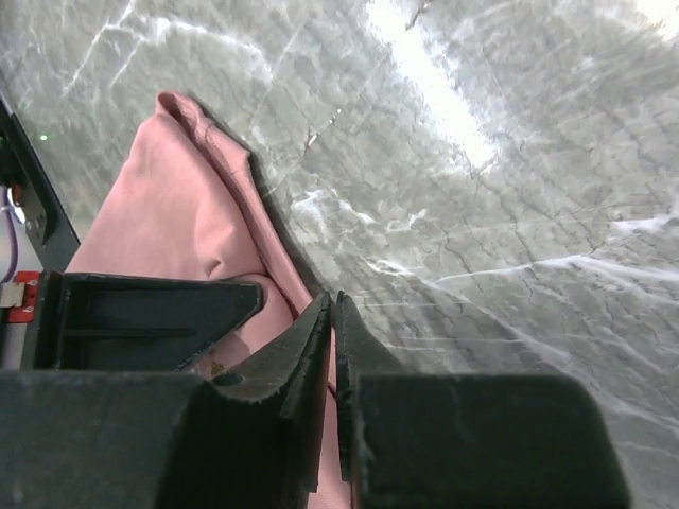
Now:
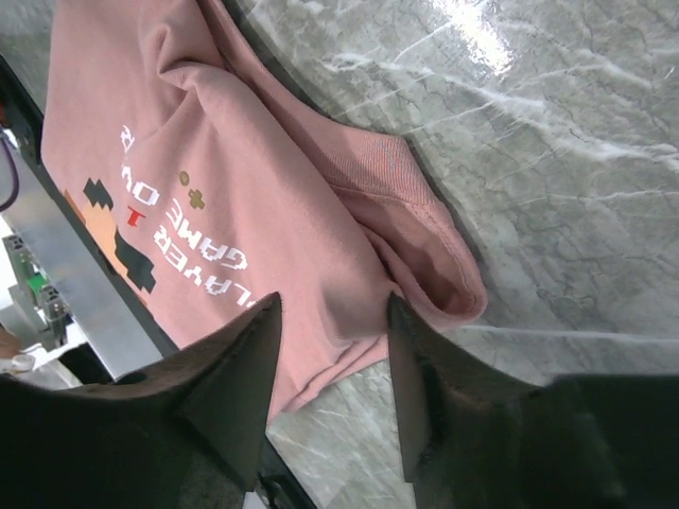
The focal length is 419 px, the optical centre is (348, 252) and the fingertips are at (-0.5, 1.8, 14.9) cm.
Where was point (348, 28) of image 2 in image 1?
[395, 243]
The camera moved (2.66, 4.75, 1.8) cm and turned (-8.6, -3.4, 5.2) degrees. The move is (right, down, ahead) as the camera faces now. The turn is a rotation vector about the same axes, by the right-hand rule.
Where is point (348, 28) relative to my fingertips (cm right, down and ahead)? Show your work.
Same point in image 1: (395, 243)
Lens distortion: small
Corrected for the turn = (395, 243) rotated by (8.6, 3.4, -5.2) degrees = (417, 174)
Shift in y = 174 − 28 = 146 px
Pixels from centre = 174 − 252 = -78 px
Depth = (focal length × move down − pixels from centre × move ahead) ÷ shift = (419 × 4.75 − (-78) × 1.8) ÷ 146 = (1990.25 − (-140.4)) ÷ 146 = 2130.65 ÷ 146 = 14.6 cm
Right of the camera = (x − centre x) × depth ÷ focal length = (348 − 348) × 14.6 ÷ 419 = 0.0 cm
Down from the camera = (y − centre y) × depth ÷ focal length = (28 − 252) × 14.6 ÷ 419 = -7.8 cm
From the fingertips = (right, down, depth) − fingertips = (0.0, -7.8, 14.6) − (-0.5, 1.8, 14.9) = (0.5, -9.6, -0.3) cm
Between the fingers? no
